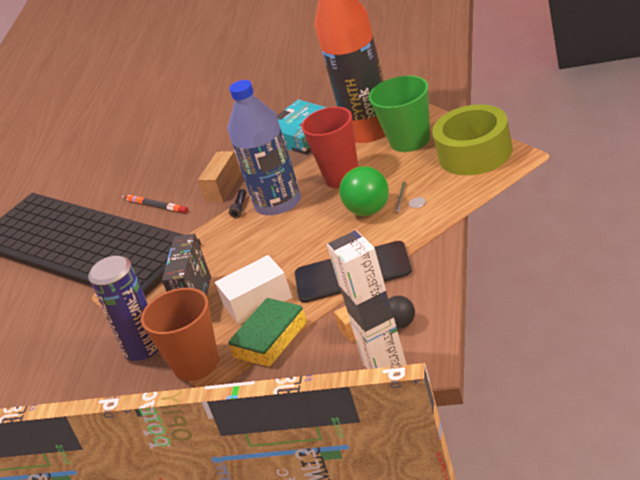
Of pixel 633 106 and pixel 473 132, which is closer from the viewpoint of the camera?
pixel 473 132

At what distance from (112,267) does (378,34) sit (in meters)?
0.793

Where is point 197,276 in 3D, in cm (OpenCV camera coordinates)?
(-15.7, 4.7, 163.2)

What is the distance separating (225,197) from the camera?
1.839 meters

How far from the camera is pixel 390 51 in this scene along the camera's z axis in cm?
207.3

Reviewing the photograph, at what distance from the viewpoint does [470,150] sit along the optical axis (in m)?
1.708

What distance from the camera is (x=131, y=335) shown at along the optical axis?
1555 millimetres

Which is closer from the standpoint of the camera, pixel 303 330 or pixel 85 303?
pixel 303 330

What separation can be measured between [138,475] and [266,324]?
33.5cm

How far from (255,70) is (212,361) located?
744mm

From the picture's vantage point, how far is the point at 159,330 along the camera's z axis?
1.538 meters

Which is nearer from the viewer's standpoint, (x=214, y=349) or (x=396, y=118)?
(x=214, y=349)

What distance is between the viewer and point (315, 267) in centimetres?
163.9

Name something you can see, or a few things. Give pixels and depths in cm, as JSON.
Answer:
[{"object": "bolt", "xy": [237, 204], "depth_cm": 178.5}]

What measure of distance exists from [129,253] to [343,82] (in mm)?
386

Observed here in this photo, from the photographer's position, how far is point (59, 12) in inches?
100.01

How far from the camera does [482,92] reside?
365.7 cm

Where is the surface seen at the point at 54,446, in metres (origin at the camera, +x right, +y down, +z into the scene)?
(-0.259, 0.201, 1.239)
